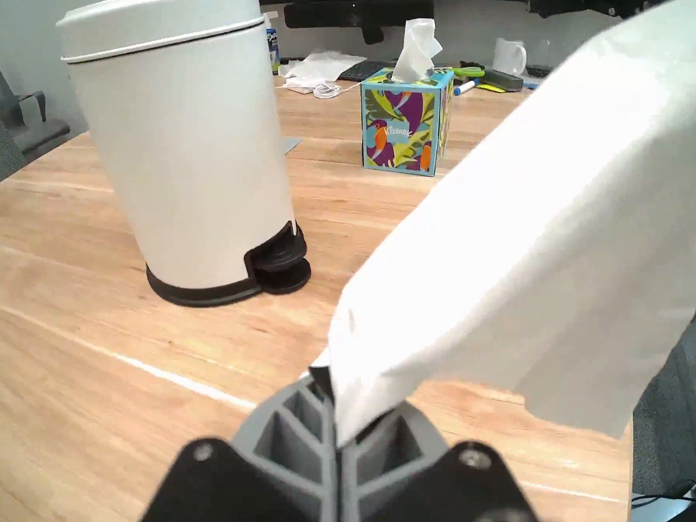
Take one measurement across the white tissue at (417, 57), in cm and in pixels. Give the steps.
Physical size: about 8.1 cm
Edge pixels: (411, 81), (428, 19)
Size in the image = sqrt((428 - 411)^2 + (81 - 19)^2) = 64 px
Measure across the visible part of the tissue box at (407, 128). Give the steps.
Physical size: about 12.8 cm
Edge pixels: (407, 82), (407, 173)
Size in the image = 173 - 82 = 91 px
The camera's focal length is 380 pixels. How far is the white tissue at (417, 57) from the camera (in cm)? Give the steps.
Distance = focal length * physical size / size in the image = 380 * 8.1 / 64 = 48.1 cm
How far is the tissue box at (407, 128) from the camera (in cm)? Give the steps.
Distance = focal length * physical size / size in the image = 380 * 12.8 / 91 = 53.5 cm
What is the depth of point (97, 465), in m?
0.253
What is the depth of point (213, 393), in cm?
29.8
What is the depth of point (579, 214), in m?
0.071
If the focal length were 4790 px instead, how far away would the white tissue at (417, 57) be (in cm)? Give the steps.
Distance = focal length * physical size / size in the image = 4790 * 8.1 / 64 = 606.2 cm
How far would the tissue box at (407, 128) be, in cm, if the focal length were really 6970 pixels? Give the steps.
Distance = focal length * physical size / size in the image = 6970 * 12.8 / 91 = 980.4 cm
